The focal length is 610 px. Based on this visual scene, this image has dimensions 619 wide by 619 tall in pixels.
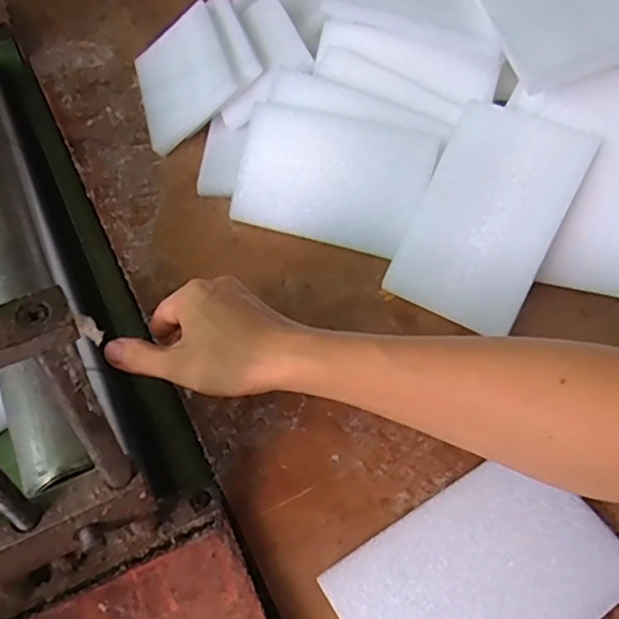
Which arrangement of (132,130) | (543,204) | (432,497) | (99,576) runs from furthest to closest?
(132,130), (543,204), (432,497), (99,576)

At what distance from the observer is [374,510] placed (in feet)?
1.368

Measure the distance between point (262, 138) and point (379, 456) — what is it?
0.304 meters

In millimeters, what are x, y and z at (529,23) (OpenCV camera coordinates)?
(172, -224, 476)

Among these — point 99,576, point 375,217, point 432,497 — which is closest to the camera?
point 99,576

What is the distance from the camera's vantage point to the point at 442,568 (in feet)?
1.230

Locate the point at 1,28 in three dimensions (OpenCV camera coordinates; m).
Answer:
(-0.368, -0.335, 0.727)

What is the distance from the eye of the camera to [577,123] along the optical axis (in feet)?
1.572

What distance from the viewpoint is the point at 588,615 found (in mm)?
357

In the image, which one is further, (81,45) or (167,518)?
(81,45)

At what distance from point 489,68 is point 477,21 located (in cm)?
4.0

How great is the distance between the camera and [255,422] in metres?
0.456

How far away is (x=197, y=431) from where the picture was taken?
1.492ft

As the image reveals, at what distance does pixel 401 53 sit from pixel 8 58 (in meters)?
0.489

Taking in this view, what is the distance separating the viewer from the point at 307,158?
0.547 metres

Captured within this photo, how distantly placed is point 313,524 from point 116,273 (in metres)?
0.297

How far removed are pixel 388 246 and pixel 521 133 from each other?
0.458 ft

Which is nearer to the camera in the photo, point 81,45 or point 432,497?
point 432,497

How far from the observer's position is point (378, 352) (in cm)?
34.0

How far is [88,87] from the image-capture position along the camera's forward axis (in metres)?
0.720

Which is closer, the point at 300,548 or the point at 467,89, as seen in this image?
the point at 300,548

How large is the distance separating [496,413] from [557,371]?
0.038 metres

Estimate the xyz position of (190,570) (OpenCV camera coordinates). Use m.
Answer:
(-0.072, 0.159, 0.372)
